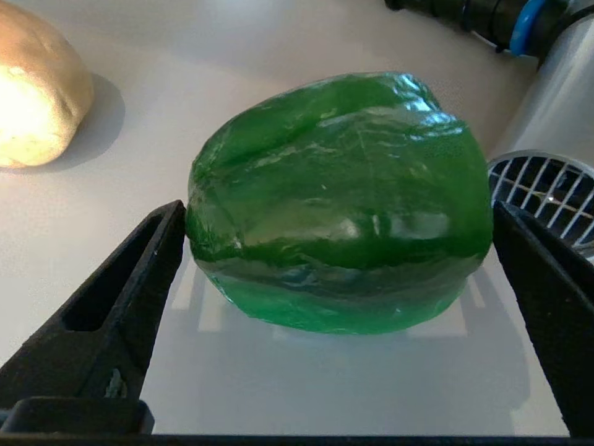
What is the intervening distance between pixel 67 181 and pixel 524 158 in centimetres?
18.4

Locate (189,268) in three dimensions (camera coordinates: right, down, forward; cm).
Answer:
(-4.2, 1.8, 15.6)

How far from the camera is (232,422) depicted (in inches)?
4.98

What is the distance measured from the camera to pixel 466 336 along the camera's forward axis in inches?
5.82

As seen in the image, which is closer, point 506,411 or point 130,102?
point 506,411

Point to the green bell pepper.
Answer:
(343,205)

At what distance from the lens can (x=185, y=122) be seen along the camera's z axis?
20.3 cm

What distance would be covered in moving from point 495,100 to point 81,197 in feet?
0.730

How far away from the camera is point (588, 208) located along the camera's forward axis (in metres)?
0.137

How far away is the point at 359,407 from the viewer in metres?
0.131

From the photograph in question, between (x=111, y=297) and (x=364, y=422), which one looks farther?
(x=364, y=422)

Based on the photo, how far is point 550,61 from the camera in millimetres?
172

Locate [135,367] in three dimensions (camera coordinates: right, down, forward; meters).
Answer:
(-0.034, 0.030, 0.085)

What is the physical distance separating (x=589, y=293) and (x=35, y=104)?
17.5cm

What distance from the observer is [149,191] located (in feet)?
0.582

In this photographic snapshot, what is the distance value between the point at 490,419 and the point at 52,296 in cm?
16.0

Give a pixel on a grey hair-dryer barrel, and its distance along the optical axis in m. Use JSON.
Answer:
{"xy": [590, 142], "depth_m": 0.133}

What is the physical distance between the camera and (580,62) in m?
0.158

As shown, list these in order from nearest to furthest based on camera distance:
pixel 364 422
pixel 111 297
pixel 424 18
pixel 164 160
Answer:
1. pixel 111 297
2. pixel 364 422
3. pixel 164 160
4. pixel 424 18
